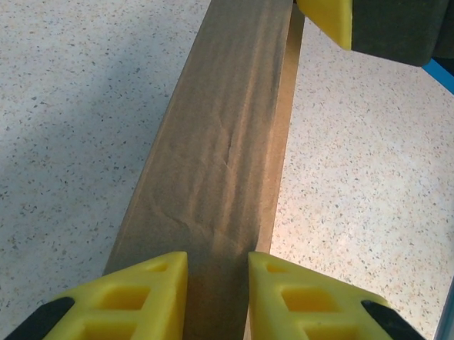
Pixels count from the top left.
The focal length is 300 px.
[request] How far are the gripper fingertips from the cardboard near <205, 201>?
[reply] 2.6 centimetres
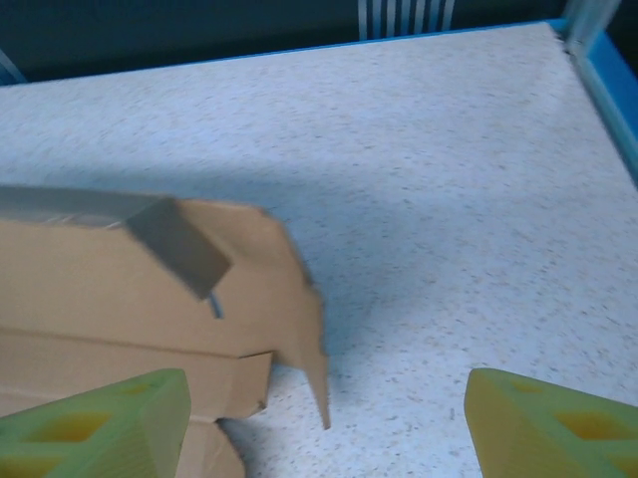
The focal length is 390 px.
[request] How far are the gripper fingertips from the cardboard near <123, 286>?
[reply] 20.9 centimetres
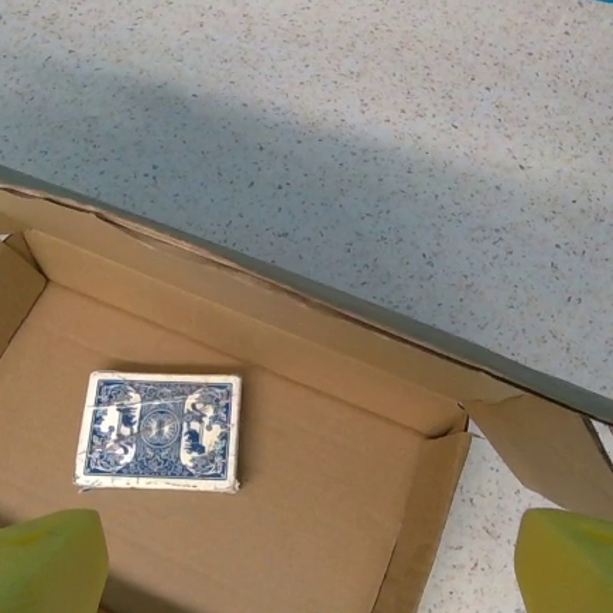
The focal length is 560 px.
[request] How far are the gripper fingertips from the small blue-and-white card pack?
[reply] 23.7 centimetres
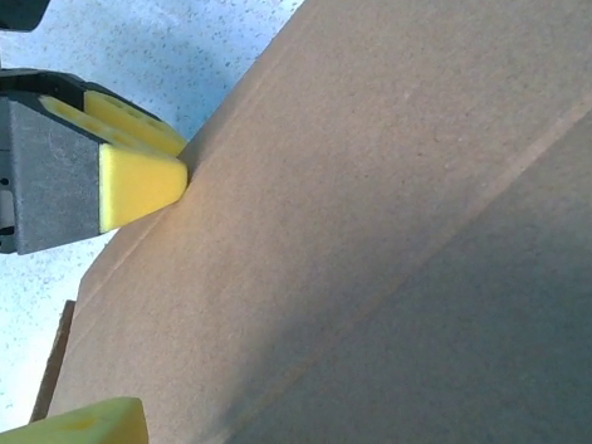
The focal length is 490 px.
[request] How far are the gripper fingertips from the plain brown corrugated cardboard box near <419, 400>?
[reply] 2.6 centimetres
